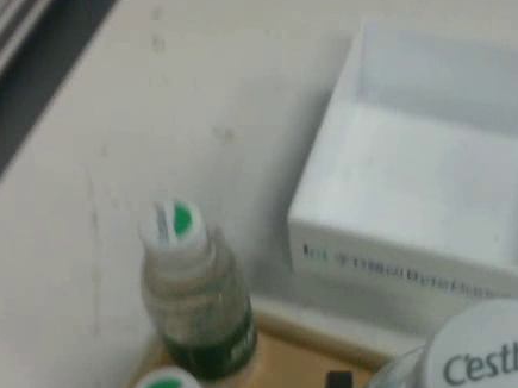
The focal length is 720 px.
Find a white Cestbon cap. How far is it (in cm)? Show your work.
Pixel: (173, 232)
Edge pixels: (165, 202), (182, 267)
Apparent size = sqrt((182 - 165)^2 + (267 - 202)^2) = 67 px
Actual size ≈ 3.4 cm
Depth = focal length * actual size / apparent size = 720 * 3.4 / 67 = 36.5 cm
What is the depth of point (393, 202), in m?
0.56
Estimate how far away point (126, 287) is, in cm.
53.5
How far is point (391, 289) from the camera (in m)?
0.53
